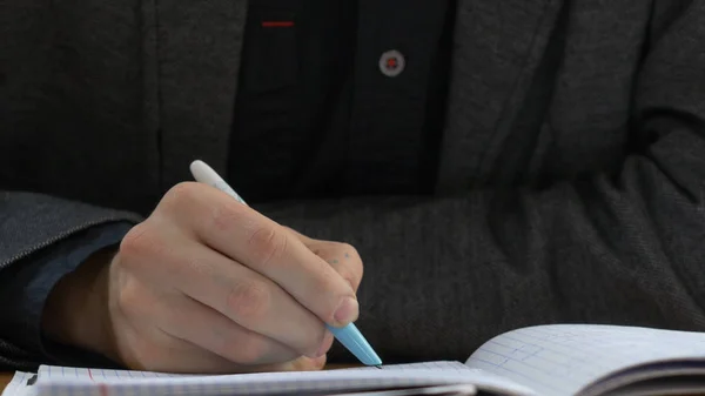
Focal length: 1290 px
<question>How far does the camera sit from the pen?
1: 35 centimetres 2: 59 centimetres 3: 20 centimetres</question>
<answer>2: 59 centimetres</answer>
